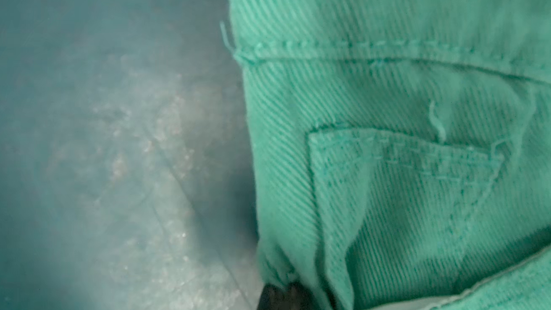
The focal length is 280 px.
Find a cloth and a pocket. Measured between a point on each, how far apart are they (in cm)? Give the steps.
Cloth: pixel (464, 51), depth: about 7.4 cm
Pocket: pixel (402, 190), depth: about 8.2 cm
Offset in the image plane: about 3.8 cm
Depth offset = 8.2 - 7.4 = 0.8 cm
Total distance = sqrt(offset in the image plane^2 + depth offset^2) = sqrt(3.8^2 + 0.8^2) = 3.9 cm
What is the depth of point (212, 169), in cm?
8.6
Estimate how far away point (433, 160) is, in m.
0.079
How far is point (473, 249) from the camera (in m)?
0.085
